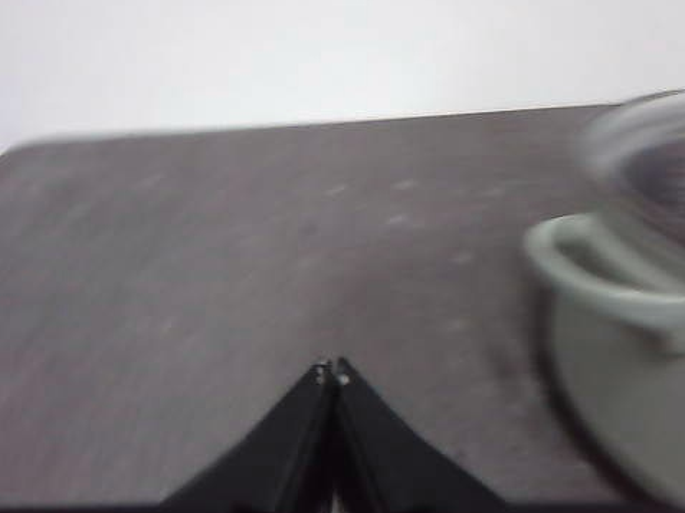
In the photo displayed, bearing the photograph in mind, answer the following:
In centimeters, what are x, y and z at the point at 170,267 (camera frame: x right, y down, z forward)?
(-13.1, 0.9, 49.5)

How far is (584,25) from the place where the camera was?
0.75 metres

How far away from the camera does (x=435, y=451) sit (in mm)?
93

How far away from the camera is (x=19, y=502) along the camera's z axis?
31.3 centimetres

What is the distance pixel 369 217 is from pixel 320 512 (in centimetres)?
45.4

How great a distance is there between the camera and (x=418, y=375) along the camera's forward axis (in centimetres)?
38.5

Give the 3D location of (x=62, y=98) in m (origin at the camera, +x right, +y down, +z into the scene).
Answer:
(-0.318, -0.180, 0.737)

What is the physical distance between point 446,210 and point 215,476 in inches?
19.63

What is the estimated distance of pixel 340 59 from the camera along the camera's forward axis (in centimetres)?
74.8

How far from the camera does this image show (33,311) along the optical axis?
451 millimetres

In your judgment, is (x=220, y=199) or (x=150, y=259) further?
(x=220, y=199)

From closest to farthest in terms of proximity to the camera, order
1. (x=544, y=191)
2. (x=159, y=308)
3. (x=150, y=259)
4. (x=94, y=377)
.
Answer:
(x=94, y=377) < (x=159, y=308) < (x=150, y=259) < (x=544, y=191)

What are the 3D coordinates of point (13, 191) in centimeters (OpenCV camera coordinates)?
(-32.0, -6.3, 63.3)

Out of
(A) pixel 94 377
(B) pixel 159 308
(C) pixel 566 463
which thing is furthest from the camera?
(B) pixel 159 308

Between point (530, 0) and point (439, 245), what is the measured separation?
37.1 cm

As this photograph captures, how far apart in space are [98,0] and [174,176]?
0.708 feet

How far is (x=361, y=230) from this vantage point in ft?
1.77

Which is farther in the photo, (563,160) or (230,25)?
(230,25)

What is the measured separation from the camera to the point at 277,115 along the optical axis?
30.53 inches

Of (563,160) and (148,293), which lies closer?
(148,293)

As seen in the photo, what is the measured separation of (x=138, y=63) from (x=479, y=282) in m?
0.48

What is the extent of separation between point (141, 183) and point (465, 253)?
1.078ft

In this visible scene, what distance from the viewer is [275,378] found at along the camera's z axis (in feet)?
1.26
